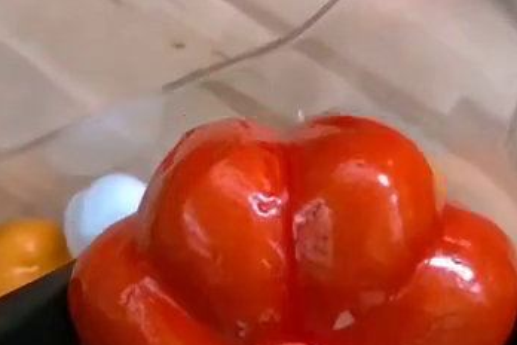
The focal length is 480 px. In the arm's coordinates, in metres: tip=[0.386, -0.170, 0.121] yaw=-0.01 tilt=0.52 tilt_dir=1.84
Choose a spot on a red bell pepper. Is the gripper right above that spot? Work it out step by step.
Red bell pepper: at (293, 268)
Where the gripper would land: (288, 278)
Gap right in the image ~ 0.003 m
Gap up in the image ~ 0.003 m
Image right, in the arm's axes = (cos(yaw), sin(yaw)) = (cos(-0.01), sin(-0.01)) = (1.000, -0.010)
Image up, in the arm's axes = (-sin(yaw), cos(yaw)) = (0.010, 1.000)
Move = gap right * image right + gap up * image up = 0.003 * (1.000, -0.010) + 0.003 * (0.010, 1.000) = (0.003, 0.003) m
Target = tip + move = (0.386, -0.170) + (0.003, 0.003) = (0.389, -0.167) m
Distance to move = sqrt(0.003**2 + 0.003**2) = 0.004 m
Lined up (within 0.02 m)? 0.004 < 0.02, so yes
